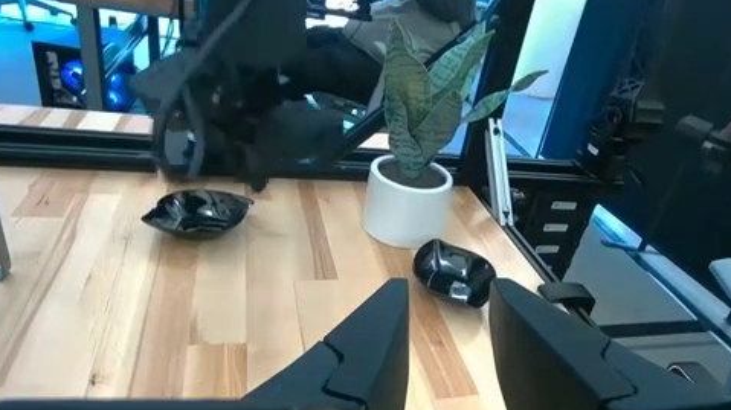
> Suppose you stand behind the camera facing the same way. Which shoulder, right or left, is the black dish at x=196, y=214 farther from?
Right.
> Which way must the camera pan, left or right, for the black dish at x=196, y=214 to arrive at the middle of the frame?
Left.
